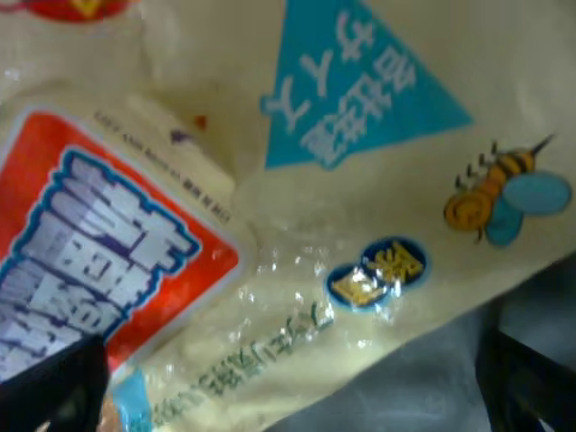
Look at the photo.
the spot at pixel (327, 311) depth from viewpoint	0.079 meters
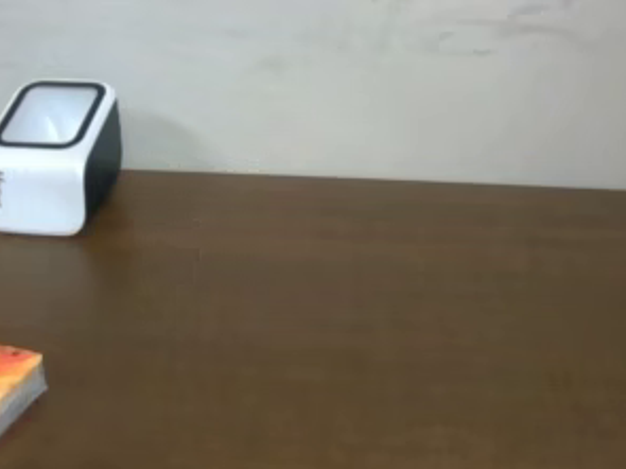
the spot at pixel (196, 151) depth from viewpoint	0.634 meters
